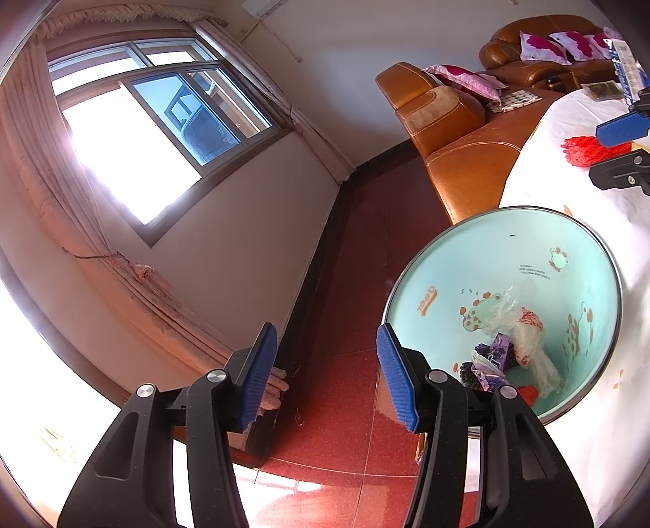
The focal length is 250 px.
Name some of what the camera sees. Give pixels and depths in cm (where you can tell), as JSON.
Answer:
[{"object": "clear plastic wrapper", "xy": [524, 337]}, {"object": "mint bin", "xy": [504, 284], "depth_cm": 26.8}, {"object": "red floor", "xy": [345, 406], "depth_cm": 85.1}, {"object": "purple scrap", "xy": [493, 358]}]

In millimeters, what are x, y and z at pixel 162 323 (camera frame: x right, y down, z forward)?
(-520, 180, 664)

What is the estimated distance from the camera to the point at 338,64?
1913 mm

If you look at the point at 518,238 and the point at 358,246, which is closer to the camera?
the point at 518,238

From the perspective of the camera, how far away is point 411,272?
253 mm

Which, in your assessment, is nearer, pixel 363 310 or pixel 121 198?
pixel 121 198

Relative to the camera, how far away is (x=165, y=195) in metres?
1.005

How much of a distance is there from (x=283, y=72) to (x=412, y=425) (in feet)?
9.526

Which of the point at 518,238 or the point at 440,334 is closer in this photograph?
the point at 518,238

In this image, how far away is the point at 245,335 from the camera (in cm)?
106.2

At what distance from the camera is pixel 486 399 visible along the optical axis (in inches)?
2.51

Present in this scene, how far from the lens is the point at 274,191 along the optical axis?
161.3cm

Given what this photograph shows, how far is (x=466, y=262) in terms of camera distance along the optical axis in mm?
267

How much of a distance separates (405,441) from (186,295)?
95.3 centimetres

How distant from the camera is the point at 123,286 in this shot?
593mm

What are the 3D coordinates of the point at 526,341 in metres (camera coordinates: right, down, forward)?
(0.254, 0.093, 0.230)

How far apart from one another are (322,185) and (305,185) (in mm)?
298

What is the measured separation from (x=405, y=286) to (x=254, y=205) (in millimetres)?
1321
